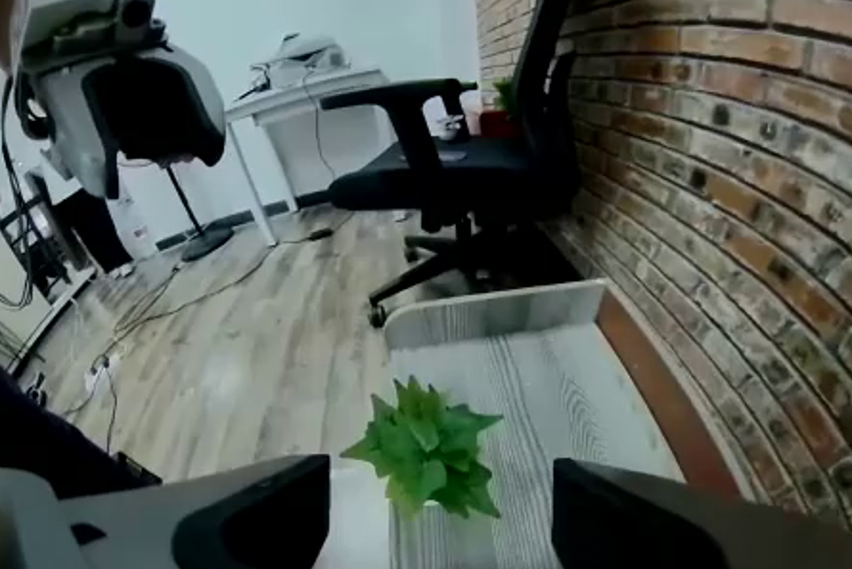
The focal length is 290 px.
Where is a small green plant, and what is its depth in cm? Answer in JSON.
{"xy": [431, 447], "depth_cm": 19.9}
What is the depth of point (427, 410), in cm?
21.2
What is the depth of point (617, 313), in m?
0.32
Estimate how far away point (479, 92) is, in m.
1.43
